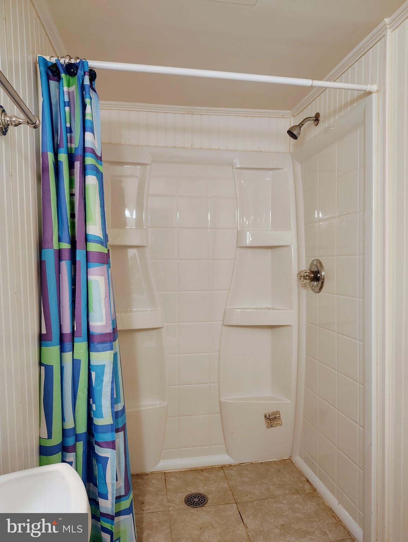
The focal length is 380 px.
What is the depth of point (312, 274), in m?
1.815
